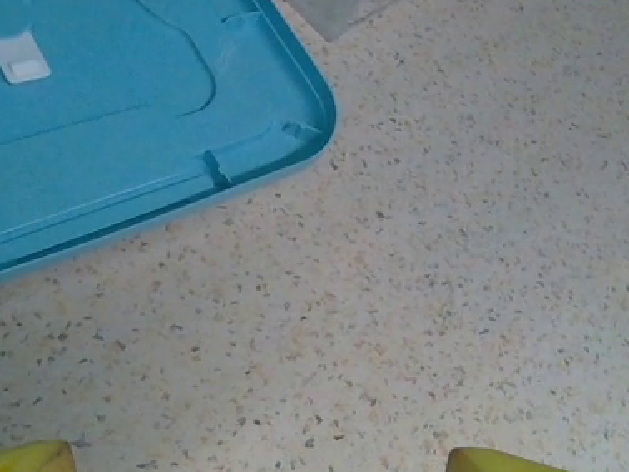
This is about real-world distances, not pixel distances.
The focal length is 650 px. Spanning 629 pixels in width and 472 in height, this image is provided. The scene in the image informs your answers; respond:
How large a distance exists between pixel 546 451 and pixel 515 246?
9.5cm

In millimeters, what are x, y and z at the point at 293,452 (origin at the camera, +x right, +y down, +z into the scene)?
(-8, 79, 234)

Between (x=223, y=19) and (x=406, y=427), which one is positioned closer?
(x=406, y=427)

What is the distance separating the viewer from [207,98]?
294 millimetres

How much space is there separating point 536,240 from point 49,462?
0.935 feet

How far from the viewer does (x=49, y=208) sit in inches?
9.45

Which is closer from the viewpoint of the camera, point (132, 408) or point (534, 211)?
point (132, 408)

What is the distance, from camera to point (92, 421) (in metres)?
0.21

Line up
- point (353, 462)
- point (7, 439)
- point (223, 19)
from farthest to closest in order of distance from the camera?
point (223, 19) > point (353, 462) > point (7, 439)

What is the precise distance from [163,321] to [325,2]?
0.643 feet

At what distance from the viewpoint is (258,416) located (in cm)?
23.6

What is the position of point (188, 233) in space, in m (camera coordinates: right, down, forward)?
(-0.052, -0.001, 0.262)

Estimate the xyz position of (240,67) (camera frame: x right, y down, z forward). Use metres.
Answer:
(-0.036, -0.081, 0.308)

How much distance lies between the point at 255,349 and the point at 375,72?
0.17 meters

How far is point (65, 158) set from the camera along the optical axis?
0.25 m

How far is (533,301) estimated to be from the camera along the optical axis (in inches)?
12.05

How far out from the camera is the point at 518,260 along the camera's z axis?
31.5 cm

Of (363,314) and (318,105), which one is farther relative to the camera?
(318,105)

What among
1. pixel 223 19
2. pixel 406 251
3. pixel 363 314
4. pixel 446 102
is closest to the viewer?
pixel 363 314

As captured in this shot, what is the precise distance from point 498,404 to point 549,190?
12.6cm

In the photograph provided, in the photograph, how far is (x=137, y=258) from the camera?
24.9 centimetres

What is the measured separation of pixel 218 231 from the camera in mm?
268

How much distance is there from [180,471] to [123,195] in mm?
108
